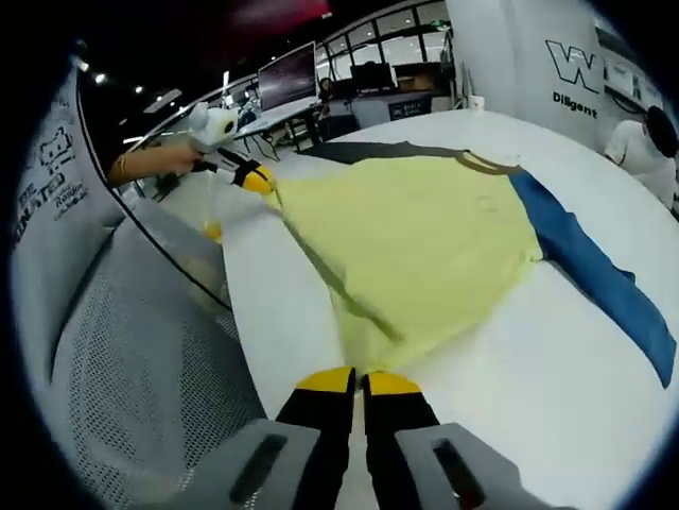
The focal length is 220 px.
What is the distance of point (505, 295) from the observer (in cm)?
16.4

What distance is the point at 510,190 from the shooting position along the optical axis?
258 mm

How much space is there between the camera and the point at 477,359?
0.454 ft

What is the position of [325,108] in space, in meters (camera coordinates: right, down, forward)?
(-0.359, -2.120, 2.491)

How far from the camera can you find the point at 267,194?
1.133 ft

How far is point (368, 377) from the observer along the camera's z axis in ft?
0.326

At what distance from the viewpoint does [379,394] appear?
8.4 centimetres

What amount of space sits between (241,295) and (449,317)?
0.718ft

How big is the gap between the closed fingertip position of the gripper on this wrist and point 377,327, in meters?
0.049

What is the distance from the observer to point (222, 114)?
246 mm

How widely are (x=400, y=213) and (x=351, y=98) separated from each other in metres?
2.558

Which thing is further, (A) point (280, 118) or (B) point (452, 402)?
(A) point (280, 118)

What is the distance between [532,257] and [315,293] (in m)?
0.225

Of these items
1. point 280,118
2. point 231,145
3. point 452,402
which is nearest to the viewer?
point 452,402

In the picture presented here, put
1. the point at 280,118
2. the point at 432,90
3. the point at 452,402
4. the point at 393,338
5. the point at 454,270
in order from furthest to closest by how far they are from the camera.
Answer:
the point at 432,90, the point at 280,118, the point at 454,270, the point at 393,338, the point at 452,402

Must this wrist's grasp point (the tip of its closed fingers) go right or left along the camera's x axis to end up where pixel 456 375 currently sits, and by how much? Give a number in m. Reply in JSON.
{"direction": "right", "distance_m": 0.064}

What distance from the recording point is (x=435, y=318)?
0.167 meters

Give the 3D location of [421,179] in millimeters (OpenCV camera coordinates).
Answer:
(109, -134, 319)

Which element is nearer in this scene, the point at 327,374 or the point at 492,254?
the point at 327,374

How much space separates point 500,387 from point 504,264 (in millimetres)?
119

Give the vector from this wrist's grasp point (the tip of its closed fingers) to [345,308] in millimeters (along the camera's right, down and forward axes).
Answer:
(-17, -17, 68)

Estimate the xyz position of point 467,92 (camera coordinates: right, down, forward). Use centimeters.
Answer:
(124.3, -185.2, 163.3)

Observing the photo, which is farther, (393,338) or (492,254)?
(492,254)

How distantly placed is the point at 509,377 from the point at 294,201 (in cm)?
36.1

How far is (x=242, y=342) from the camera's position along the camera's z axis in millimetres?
193

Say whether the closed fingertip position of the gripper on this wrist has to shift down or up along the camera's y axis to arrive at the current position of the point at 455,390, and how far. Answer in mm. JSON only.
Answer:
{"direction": "down", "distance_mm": 33}

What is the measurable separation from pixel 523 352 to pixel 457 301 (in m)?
0.074
